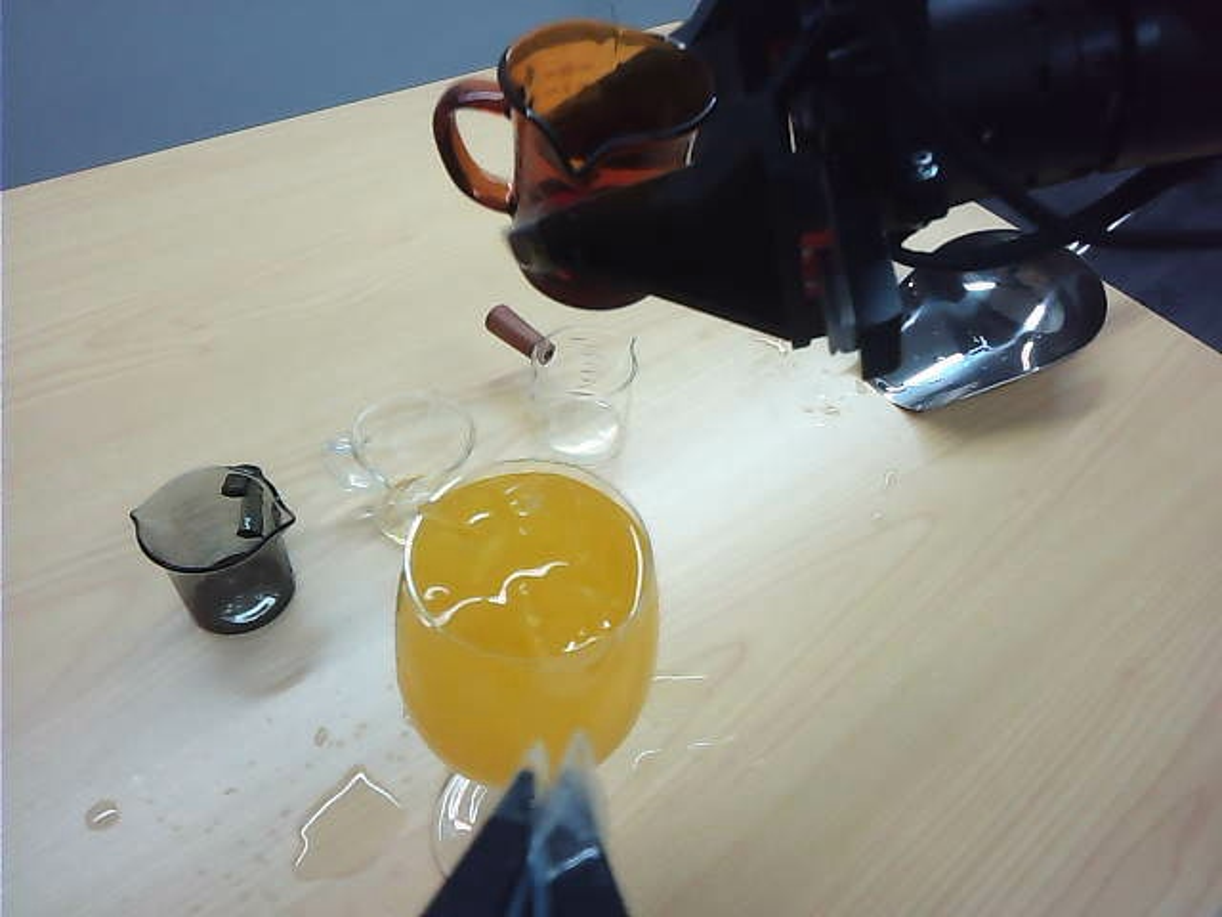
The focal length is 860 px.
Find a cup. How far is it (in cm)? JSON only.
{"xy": [604, 100], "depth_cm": 23.9}
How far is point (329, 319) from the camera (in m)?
0.57
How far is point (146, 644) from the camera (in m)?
0.41
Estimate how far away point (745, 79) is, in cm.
25.5
